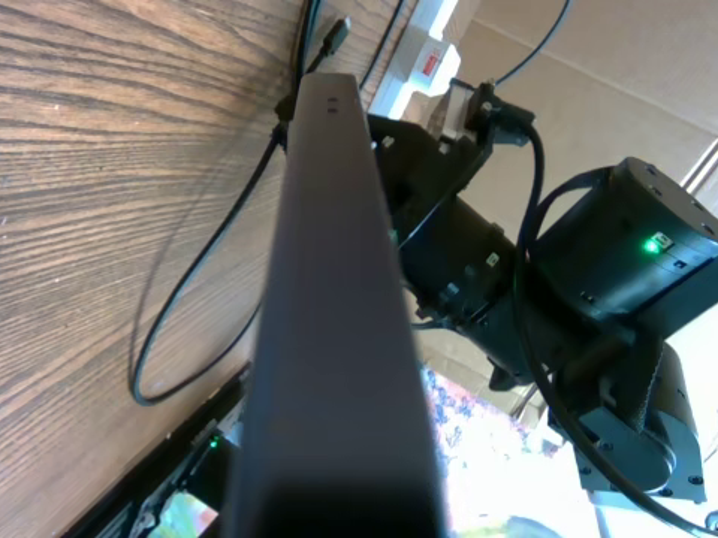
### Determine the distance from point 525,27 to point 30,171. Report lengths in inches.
The actual distance between point 525,27 and point 30,171 is close to 34.2 inches.

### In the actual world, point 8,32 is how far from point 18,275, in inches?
A straight line from point 8,32 to point 18,275 would be 3.4 inches long.

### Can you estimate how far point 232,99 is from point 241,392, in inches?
Straight-line distance, point 241,392 to point 232,99: 15.7 inches.

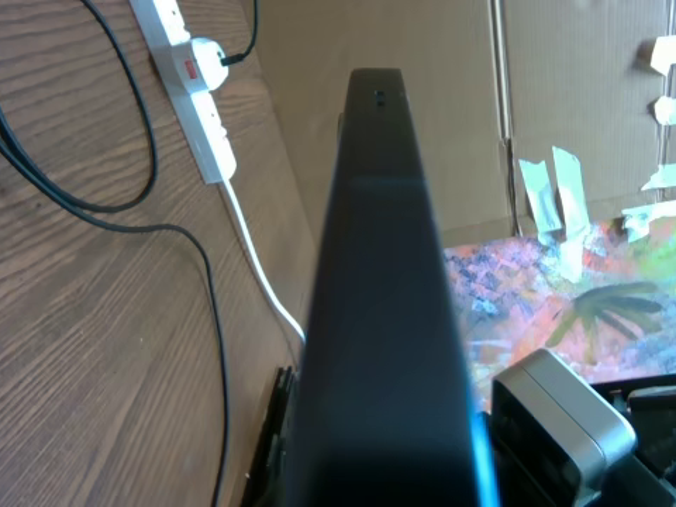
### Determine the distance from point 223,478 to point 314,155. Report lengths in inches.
The actual distance between point 223,478 and point 314,155 is close to 35.7 inches.

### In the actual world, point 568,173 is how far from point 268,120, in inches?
A straight line from point 568,173 to point 268,120 would be 24.0 inches long.

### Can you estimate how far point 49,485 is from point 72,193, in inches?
Straight-line distance, point 72,193 to point 49,485: 7.4 inches.

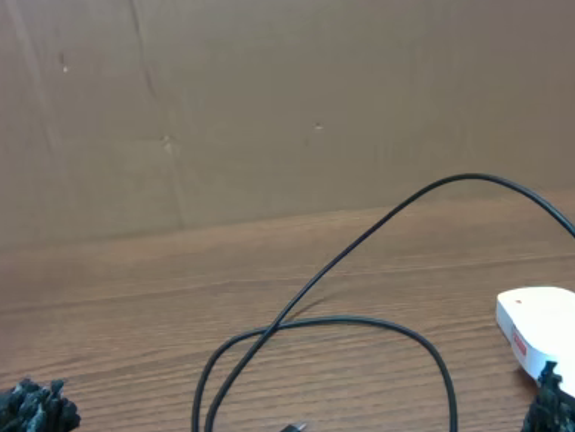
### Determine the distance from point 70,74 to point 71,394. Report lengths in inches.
The actual distance between point 70,74 and point 71,394 is close to 15.1 inches.

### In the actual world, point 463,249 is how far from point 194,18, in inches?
A straight line from point 463,249 to point 194,18 would be 15.5 inches long.

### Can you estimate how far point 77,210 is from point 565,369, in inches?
Straight-line distance, point 565,369 to point 77,210: 23.2 inches.

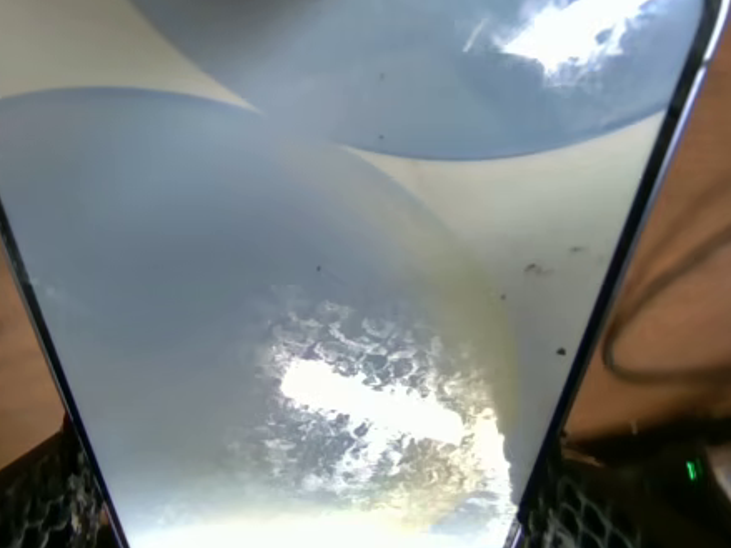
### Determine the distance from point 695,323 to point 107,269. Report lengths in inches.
The actual distance between point 695,323 and point 107,269 is close to 13.1 inches.

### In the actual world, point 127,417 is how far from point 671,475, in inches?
A straight line from point 127,417 to point 671,475 would be 17.2 inches long.

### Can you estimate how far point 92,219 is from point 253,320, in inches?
Straight-line distance, point 253,320 to point 92,219: 0.9 inches.

